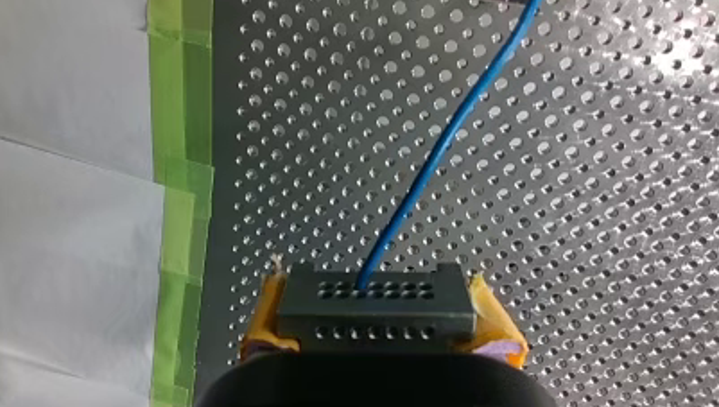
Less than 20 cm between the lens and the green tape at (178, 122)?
No.

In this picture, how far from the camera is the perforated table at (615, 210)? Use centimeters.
I'd say 40.8 cm.

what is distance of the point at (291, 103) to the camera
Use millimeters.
Approximately 415 mm.

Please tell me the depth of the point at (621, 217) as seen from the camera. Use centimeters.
40.5 cm from the camera.

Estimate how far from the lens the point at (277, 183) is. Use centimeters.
About 44.1 cm.

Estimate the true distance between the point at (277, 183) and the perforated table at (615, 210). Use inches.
Estimated: 10.4 in.

